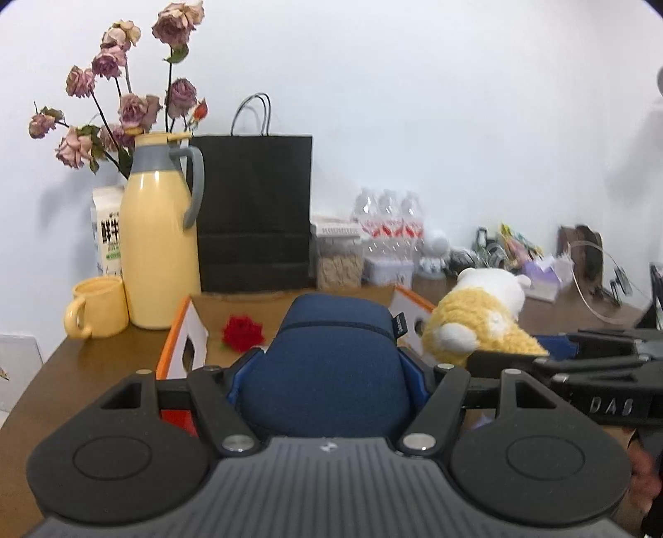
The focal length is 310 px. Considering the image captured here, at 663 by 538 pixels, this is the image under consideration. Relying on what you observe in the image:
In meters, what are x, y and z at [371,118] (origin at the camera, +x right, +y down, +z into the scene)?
(0.105, -0.399, 0.707)

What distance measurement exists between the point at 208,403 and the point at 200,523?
0.043m

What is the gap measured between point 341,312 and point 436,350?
0.250 ft

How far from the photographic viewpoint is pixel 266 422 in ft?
0.305

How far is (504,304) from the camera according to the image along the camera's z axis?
0.629 feet

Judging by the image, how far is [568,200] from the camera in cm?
99.3

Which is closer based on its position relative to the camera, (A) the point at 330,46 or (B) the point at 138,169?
(B) the point at 138,169

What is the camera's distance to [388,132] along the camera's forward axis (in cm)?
72.9

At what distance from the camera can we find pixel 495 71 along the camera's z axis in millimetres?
750

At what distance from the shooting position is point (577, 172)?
97.6 centimetres

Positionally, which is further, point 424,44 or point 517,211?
point 517,211

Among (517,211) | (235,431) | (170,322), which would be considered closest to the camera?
(235,431)

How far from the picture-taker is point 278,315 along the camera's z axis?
457 millimetres

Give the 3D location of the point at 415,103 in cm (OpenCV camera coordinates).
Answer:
(23.3, -47.1, 72.4)

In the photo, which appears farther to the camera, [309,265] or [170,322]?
[309,265]

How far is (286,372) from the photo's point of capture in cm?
11.1

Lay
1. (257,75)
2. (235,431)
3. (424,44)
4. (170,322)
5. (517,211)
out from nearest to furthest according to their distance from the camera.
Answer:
(235,431)
(170,322)
(257,75)
(424,44)
(517,211)

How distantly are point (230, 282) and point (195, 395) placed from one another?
558 mm

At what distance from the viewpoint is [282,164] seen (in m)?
0.579

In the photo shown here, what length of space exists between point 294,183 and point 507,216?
2.449ft

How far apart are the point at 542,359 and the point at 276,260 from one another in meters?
0.548

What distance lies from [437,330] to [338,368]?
94 mm

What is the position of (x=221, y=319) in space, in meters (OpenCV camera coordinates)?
(-0.159, 0.063, 0.433)
